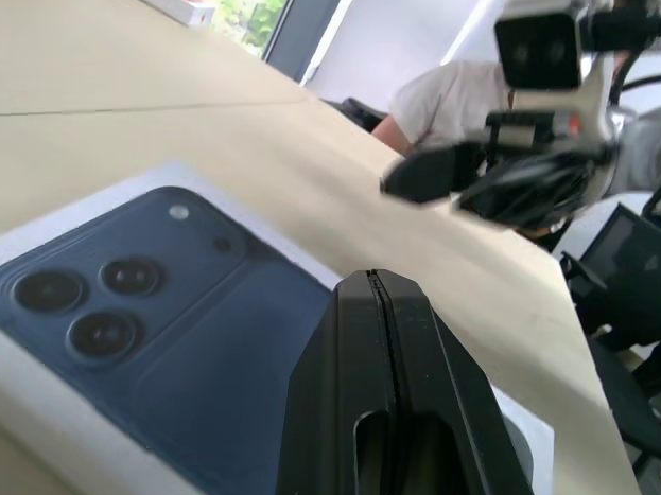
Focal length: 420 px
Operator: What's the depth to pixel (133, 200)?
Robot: Depth: 16.7 cm.
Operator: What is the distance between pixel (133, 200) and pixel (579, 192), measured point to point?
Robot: About 20.3 cm, straight-line.
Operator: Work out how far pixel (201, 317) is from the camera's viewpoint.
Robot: About 13.7 cm.
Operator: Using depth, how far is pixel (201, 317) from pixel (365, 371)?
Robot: Approximately 8.9 cm.
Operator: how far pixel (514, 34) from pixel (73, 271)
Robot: It comes to 21.2 cm.
